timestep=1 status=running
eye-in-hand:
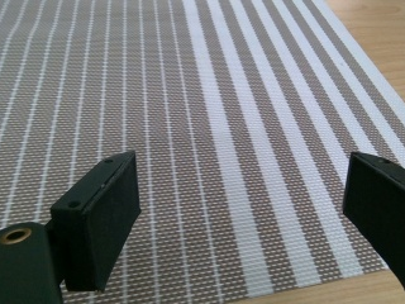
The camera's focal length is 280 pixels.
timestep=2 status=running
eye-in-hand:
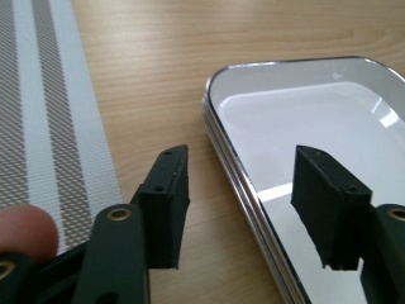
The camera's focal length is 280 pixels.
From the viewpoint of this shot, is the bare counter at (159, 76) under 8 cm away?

no

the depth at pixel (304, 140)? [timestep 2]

Depth: 17.5 cm.

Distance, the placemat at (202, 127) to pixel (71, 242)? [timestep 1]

About 11.1 cm apart.

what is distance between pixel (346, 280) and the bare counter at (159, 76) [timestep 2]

15.6 cm or so.

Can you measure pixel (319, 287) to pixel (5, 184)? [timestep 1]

Approximately 15.4 cm.

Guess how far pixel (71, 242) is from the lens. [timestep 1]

Roughly 6.6 cm.

